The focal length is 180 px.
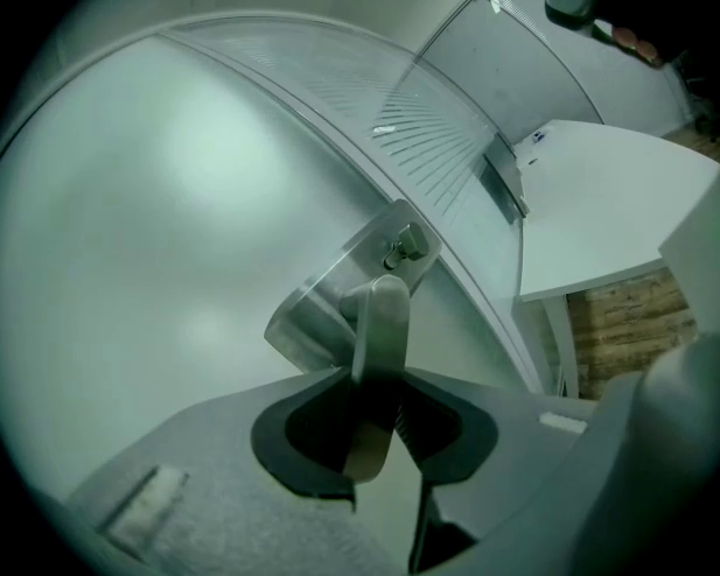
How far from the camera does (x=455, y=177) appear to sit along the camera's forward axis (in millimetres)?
329

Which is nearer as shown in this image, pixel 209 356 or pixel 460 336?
pixel 209 356

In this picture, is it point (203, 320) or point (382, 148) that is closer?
point (203, 320)

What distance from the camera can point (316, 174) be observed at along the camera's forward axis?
0.184 metres

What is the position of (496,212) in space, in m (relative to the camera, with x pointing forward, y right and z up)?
(0.397, 0.385, 0.213)

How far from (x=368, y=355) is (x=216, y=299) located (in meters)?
0.127

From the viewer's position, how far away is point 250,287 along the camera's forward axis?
0.135 meters

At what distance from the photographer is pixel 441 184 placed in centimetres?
29.0

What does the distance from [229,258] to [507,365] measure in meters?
0.487

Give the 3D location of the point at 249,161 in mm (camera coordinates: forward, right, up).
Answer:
(150, -123, 139)

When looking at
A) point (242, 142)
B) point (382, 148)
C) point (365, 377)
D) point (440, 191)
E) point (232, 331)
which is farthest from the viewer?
point (440, 191)

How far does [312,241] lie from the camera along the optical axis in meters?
0.168

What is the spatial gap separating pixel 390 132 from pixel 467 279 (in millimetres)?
297

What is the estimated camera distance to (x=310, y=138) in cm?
19.0

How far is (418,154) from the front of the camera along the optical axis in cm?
28.2

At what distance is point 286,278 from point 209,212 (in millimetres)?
98

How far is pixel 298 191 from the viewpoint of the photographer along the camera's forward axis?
17.1 centimetres

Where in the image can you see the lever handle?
(381, 324)
